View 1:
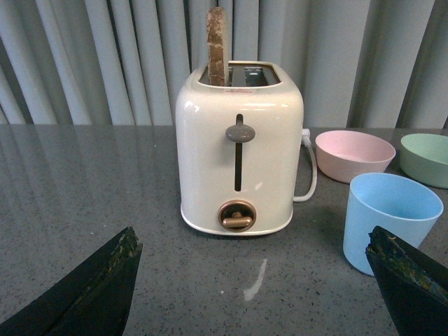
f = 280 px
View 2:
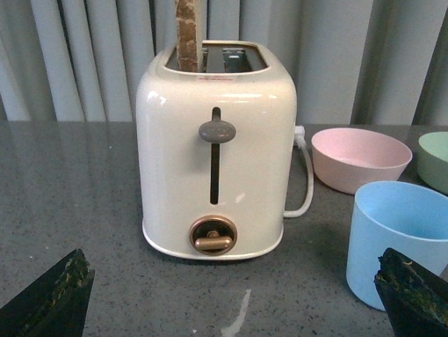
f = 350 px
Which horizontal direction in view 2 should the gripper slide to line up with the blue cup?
right
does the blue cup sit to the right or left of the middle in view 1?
right
